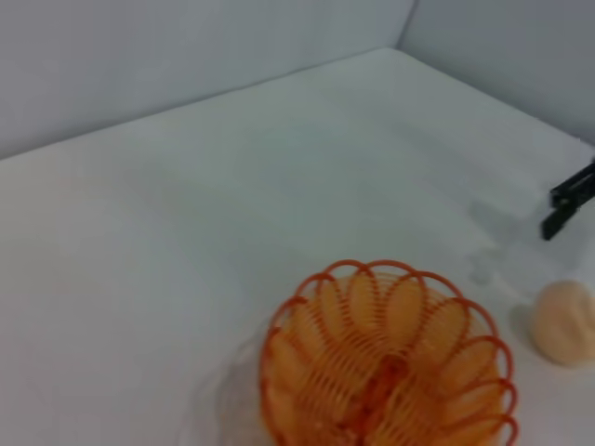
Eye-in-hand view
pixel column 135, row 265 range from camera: 15 inches
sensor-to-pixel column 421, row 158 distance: 25 inches
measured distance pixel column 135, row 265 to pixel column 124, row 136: 6 inches
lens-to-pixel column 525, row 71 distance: 34 inches
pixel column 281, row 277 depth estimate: 16 inches
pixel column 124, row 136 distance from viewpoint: 19 inches
